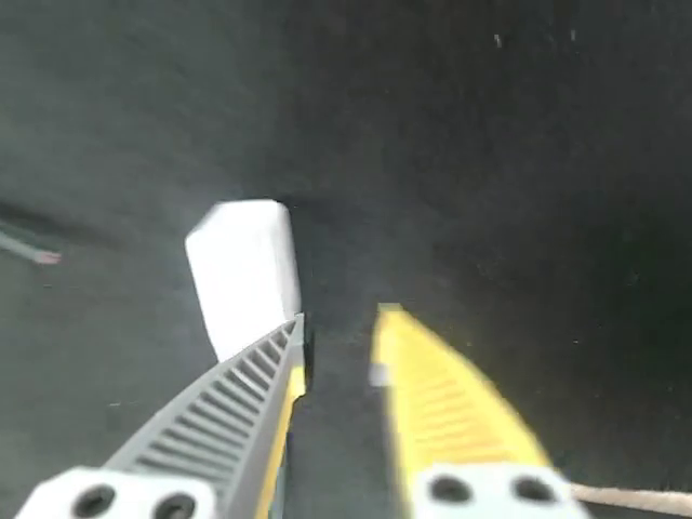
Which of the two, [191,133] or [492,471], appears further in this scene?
[191,133]

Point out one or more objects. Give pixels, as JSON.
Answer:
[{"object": "white block", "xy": [243, 275]}]

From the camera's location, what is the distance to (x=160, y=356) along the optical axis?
0.728 feet

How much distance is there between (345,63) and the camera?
0.592ft

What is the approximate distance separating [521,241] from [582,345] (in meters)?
0.05

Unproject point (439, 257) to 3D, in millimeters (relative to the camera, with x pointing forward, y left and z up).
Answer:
(188, -36, 0)

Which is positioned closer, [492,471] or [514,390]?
[492,471]

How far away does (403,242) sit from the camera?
189 millimetres

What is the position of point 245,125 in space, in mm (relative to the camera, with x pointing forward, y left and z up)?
(193, 40, 52)

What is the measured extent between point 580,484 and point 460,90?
0.524ft

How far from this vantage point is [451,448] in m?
0.09

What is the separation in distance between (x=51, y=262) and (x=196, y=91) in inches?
4.15

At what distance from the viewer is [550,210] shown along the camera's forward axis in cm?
17.7

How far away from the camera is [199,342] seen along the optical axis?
217mm

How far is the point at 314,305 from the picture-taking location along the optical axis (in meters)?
0.20

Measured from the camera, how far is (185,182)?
0.663 feet

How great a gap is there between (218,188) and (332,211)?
4.8cm

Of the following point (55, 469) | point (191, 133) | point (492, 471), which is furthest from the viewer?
point (55, 469)
